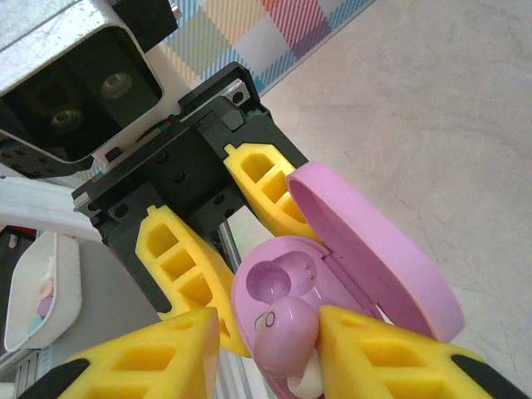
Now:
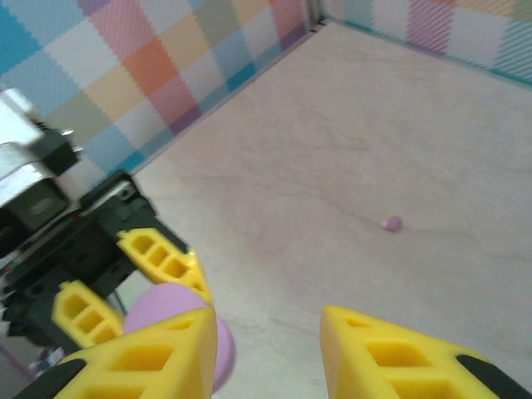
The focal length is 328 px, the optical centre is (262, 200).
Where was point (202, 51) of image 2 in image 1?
out of view
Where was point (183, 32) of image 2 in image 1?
out of view
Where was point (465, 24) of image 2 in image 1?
out of view
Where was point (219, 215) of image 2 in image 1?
[343, 152]
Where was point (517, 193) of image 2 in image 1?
out of view
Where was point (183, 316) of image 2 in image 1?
on the gripper
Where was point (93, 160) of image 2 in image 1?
hidden
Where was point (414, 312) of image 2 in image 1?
out of view
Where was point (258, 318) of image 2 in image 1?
hidden
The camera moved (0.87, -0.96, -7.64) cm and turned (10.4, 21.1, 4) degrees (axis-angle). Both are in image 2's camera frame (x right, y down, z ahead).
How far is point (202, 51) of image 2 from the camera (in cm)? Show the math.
Same point in image 1: out of view, so can't triangulate
Estimated depth ~ 70.3 cm
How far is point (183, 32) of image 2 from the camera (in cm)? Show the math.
Same point in image 1: out of view, so can't triangulate
Estimated depth ~ 65.3 cm
